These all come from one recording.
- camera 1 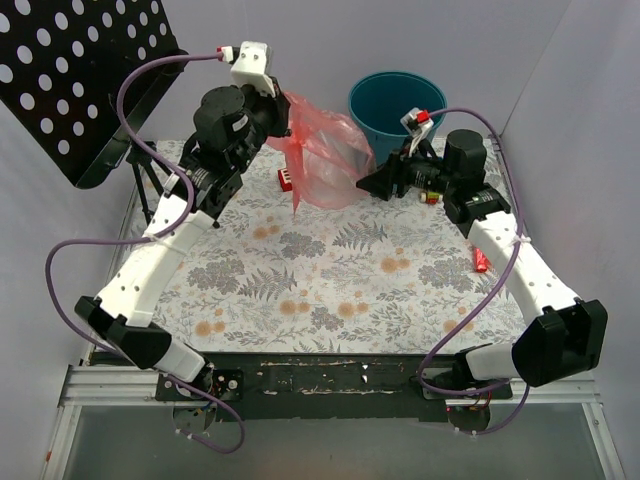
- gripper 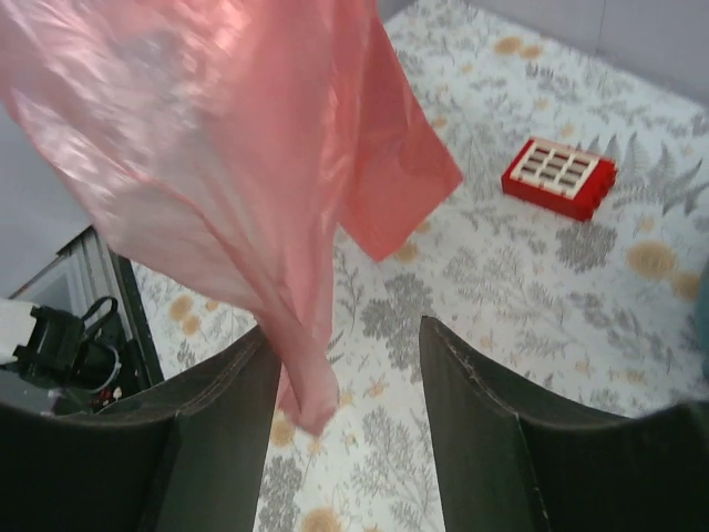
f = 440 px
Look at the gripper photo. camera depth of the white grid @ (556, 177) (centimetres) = 46.1
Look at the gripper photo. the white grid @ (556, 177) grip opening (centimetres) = 7.2
